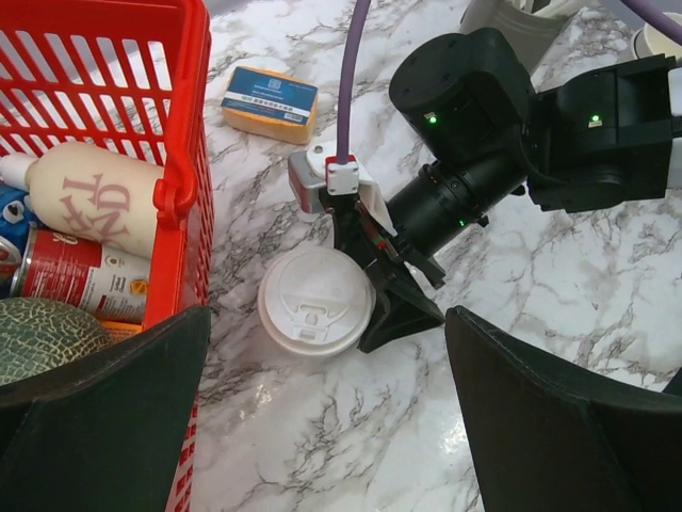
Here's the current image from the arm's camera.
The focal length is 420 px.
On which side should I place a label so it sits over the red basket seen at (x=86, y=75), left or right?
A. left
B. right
A.
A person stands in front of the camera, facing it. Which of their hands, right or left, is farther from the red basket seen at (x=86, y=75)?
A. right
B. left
B.
